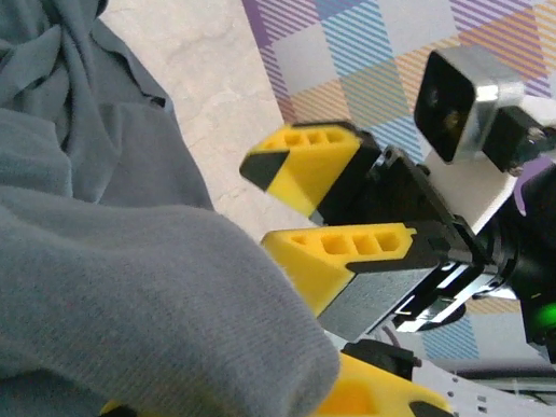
Where along the depth axis is pixel <223, 391>, counting from the camera? I need it in millimetres. Number only. 58
Looking at this photo, what's the depth of pixel <302, 285>? I need it in millimetres. Number only. 172
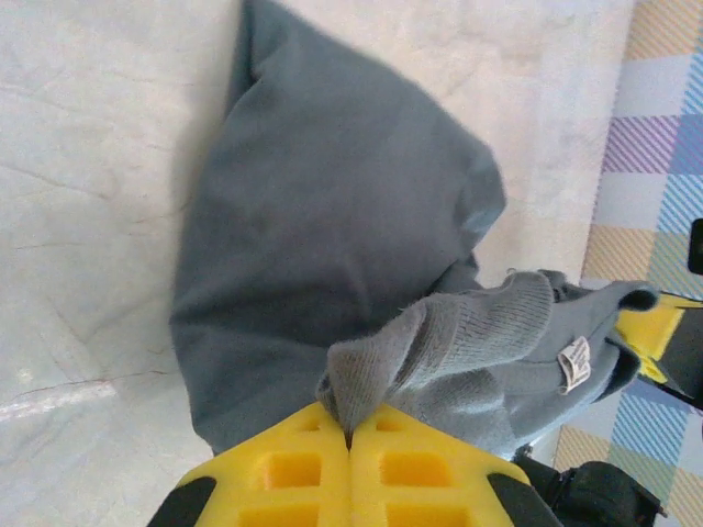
Where along the depth axis is pixel <614, 275>, counting from the camera? I need it in millimetres. Number only. 694
Looking at this photo, what's the depth of pixel <515, 178>? I need it in millimetres. Number only. 406
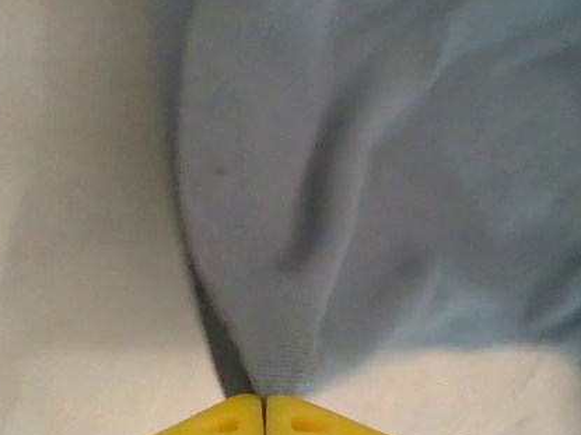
Where along the depth axis is pixel <423, 430>, counting from the camera? I need it in millimetres. Number only. 302
Looking at this photo, what's the depth of pixel <165, 146>? I need it in millimetres. Number only. 236
